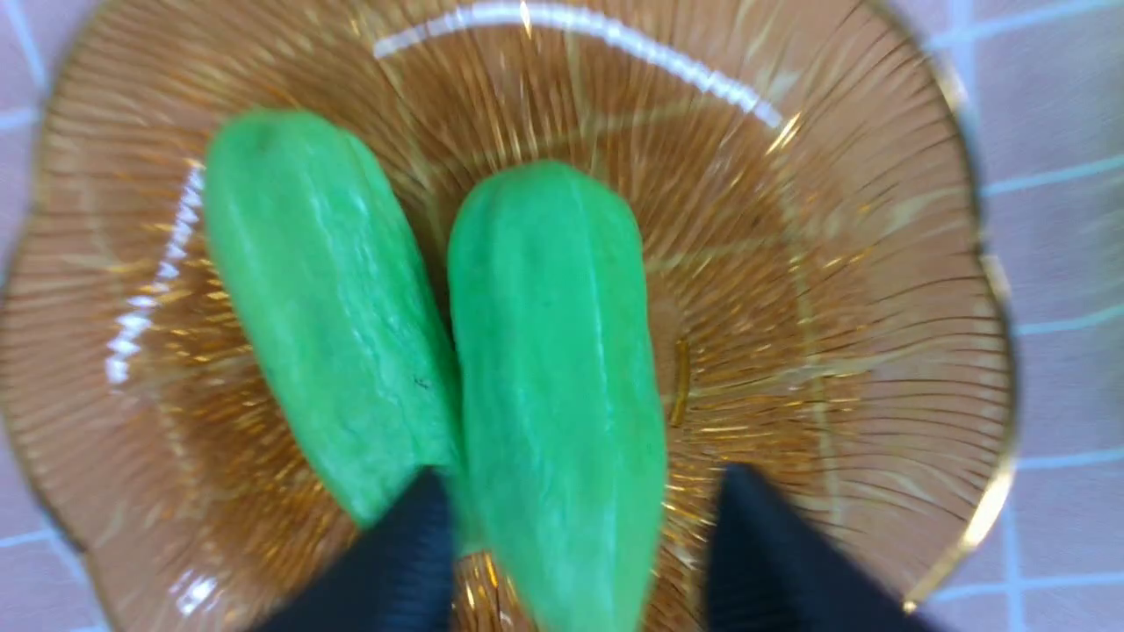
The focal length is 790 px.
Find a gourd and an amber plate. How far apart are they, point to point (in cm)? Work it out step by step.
Gourd: pixel (564, 415), depth ≈ 15.4 cm
Amber plate: pixel (759, 115), depth ≈ 19.0 cm
Gap across the image ≈ 8.2 cm
Depth gap = 19.0 - 15.4 = 3.6 cm
Distance = √(gap across the image² + depth gap²) = √(8.2² + 3.6²) = 9.0 cm
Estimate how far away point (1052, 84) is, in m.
0.189
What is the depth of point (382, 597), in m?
0.082
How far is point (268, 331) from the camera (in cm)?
15.8
